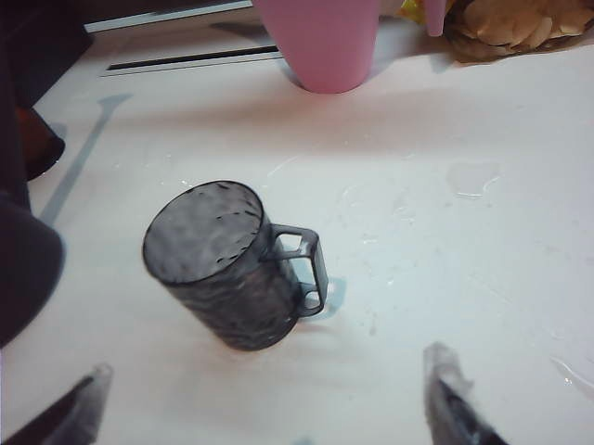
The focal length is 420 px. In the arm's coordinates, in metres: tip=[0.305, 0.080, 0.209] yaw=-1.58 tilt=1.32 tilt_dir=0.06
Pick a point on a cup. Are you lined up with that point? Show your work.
Cup: at (222, 270)
Spot straight below the gripper: below the picture
Gap right in the picture ~ -0.058 m
Gap up in the picture ~ 0.097 m
Picture right, in the arm's axes = (cos(yaw), sin(yaw)) = (cos(-1.58), sin(-1.58)) = (-0.009, -1.000)
Picture up, in the arm's axes = (-sin(yaw), cos(yaw)) = (1.000, -0.009)
Move = gap right * picture right + gap up * picture up = -0.058 * (-0.009, -1.000) + 0.097 * (1.000, -0.009) = (0.098, 0.057) m
Target = tip + move = (0.305, 0.080) + (0.098, 0.057) = (0.403, 0.137) m
Distance to move = sqrt(0.098**2 + 0.057**2) = 0.113 m
Lined up (within 0.02 m)? 0.113 >= 0.02, so no
